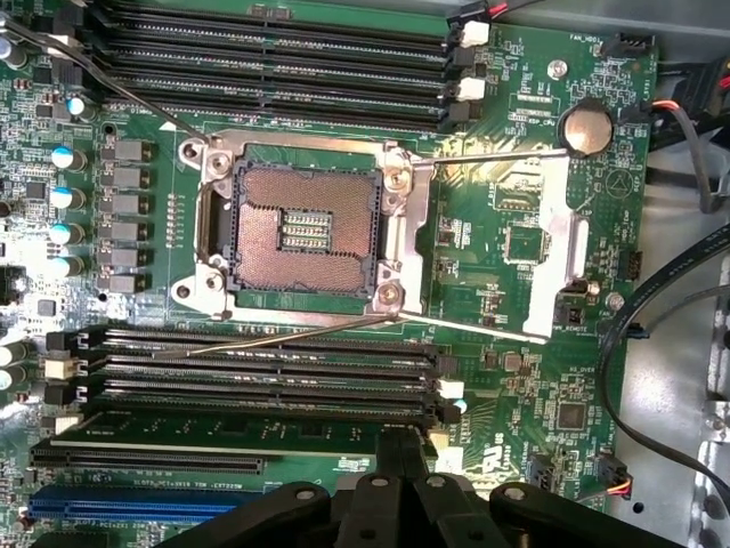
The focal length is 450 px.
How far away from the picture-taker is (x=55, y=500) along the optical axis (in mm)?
175

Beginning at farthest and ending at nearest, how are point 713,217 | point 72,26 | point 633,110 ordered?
point 713,217, point 633,110, point 72,26

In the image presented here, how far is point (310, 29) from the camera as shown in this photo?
0.176 meters

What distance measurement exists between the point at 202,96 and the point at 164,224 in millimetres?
52

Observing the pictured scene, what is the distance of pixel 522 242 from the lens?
19.1 cm

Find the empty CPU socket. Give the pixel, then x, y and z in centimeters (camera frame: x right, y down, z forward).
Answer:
(303, 227), at (-2.4, -2.1, 18.2)

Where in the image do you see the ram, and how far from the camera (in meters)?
(228, 432), 0.168 meters

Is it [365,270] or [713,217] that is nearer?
[365,270]

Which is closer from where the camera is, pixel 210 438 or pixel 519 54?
pixel 210 438

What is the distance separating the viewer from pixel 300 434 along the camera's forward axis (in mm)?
170

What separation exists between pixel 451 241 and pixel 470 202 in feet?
0.059

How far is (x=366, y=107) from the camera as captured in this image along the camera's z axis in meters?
0.180

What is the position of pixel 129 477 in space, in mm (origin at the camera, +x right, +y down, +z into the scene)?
(-98, 83, 186)

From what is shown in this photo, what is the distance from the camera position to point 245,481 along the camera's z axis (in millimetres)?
189

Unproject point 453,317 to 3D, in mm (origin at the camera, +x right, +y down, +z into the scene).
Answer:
(38, 16, 191)

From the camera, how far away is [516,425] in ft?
0.641

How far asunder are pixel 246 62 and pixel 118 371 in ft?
0.439

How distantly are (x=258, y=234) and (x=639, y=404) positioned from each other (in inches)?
7.59

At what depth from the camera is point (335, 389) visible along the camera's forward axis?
0.186 metres
